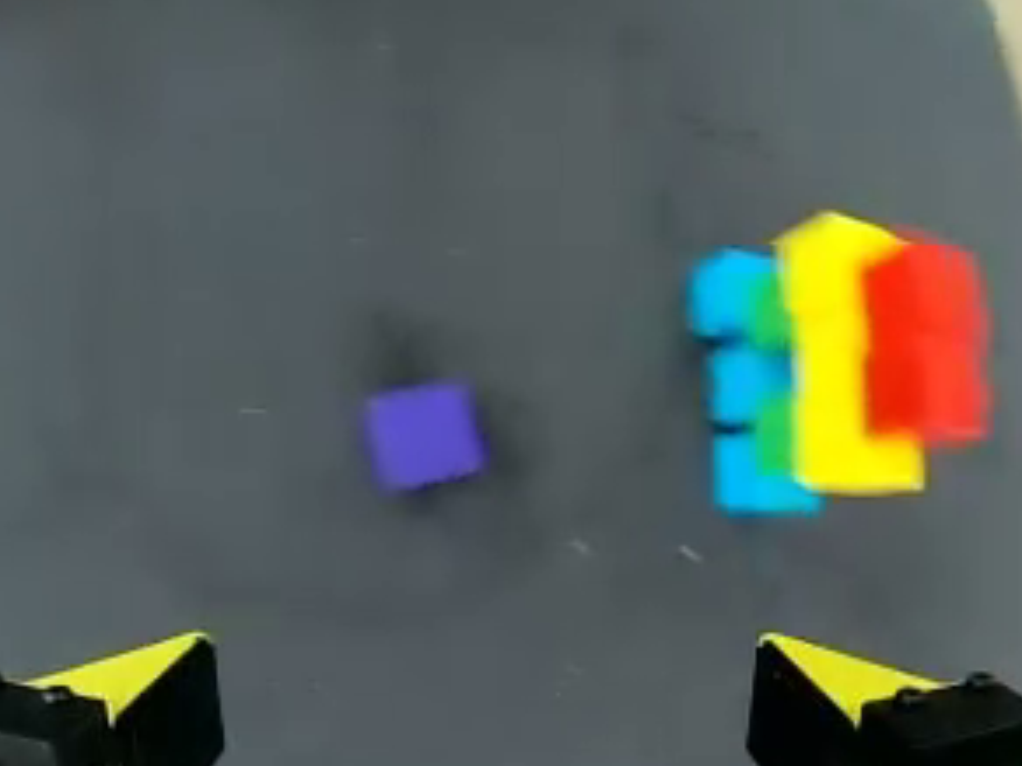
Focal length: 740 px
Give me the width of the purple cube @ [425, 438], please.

3.3 centimeters

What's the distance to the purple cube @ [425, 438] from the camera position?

22.9 centimeters

